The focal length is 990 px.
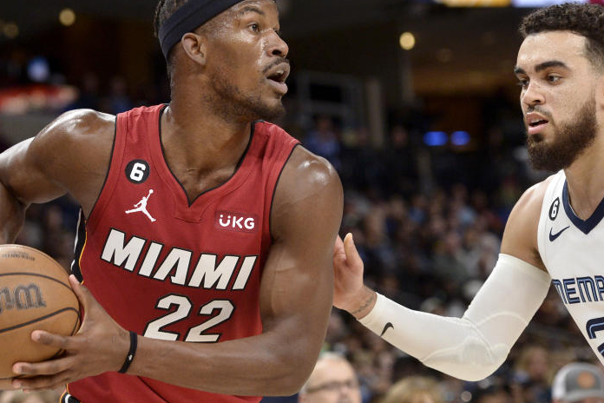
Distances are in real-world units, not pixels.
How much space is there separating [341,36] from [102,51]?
231 inches

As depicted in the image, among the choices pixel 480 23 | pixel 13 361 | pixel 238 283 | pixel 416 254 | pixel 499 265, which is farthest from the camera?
pixel 480 23

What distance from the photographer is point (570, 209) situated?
333 cm

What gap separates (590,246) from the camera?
3.20 metres

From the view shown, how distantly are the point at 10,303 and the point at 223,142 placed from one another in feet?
3.06

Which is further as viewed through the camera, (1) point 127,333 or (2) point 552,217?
(2) point 552,217

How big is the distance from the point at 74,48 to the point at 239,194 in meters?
22.0

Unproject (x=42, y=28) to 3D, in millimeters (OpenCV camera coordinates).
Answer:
(-5962, -3984, 23055)

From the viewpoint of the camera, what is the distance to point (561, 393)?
20.9ft

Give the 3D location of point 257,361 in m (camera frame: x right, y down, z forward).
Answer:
(-0.12, 0.44, 2.69)

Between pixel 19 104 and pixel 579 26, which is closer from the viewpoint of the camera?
pixel 579 26

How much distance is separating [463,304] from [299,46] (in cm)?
1073

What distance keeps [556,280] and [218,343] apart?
4.19 feet

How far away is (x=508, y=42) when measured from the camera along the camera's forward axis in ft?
81.0

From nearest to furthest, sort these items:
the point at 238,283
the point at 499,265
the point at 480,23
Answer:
the point at 238,283 → the point at 499,265 → the point at 480,23

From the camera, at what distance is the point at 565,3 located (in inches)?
135

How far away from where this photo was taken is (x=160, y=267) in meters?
3.03

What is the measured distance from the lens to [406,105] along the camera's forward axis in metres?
22.0

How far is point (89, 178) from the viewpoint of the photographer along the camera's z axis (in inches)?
123

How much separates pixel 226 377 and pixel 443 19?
2067cm

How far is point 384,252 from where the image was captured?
14481mm

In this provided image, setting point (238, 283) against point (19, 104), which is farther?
point (19, 104)

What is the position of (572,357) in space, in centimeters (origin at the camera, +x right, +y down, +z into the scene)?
(289, 167, 1052)
